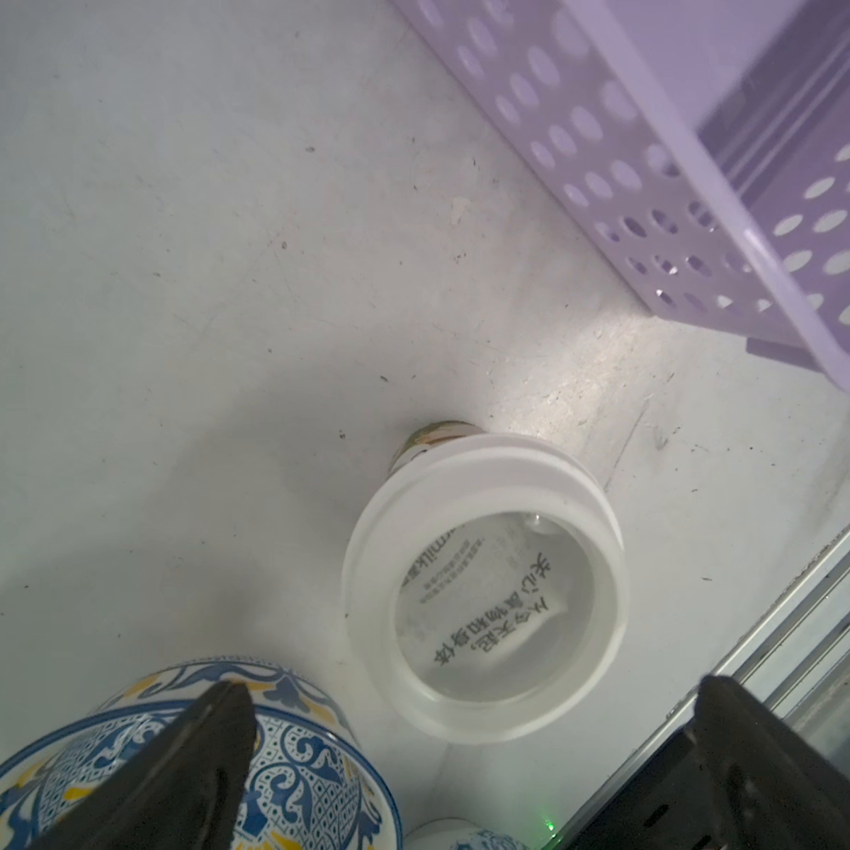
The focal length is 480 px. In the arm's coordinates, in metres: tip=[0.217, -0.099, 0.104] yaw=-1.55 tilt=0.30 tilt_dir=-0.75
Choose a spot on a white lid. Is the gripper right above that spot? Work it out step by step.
White lid: pixel (566, 497)
Where the gripper would land: (407, 506)
Gap right in the picture ≈ 0.028 m
Gap up in the picture ≈ 0.031 m
Picture right, in the arm's axes = (cos(yaw), sin(yaw)) = (cos(-1.55), sin(-1.55)) = (0.021, -1.000)
Picture up, in the arm's axes = (-sin(yaw), cos(yaw)) = (1.000, 0.021)
Move = gap right × picture right + gap up × picture up = 0.028 × (0.021, -1.000) + 0.031 × (1.000, 0.021) = (0.032, -0.027) m
Target = tip + move = (0.217, -0.099) + (0.032, -0.027) = (0.249, -0.126) m
Distance to move = √(0.032² + (-0.027)²) = 0.042 m
Lined up (within 0.02 m)? 0.042 ≥ 0.02, so no
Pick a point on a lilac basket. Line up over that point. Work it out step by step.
Lilac basket: pixel (816, 166)
Where the gripper would land: (407, 506)
Gap right in the picture ≈ 0.146 m
Gap up in the picture ≈ 0.113 m
Picture right, in the arm's axes = (cos(yaw), sin(yaw)) = (cos(-1.55), sin(-1.55)) = (0.021, -1.000)
Picture up, in the arm's axes = (-sin(yaw), cos(yaw)) = (1.000, 0.021)
Move = gap right × picture right + gap up × picture up = 0.146 × (0.021, -1.000) + 0.113 × (1.000, 0.021) = (0.116, -0.144) m
Target = tip + move = (0.217, -0.099) + (0.116, -0.144) = (0.333, -0.243) m
Distance to move = √(0.116² + (-0.144)²) = 0.185 m
Lined up already (within 0.02 m)? 0.185 ≥ 0.02, so no
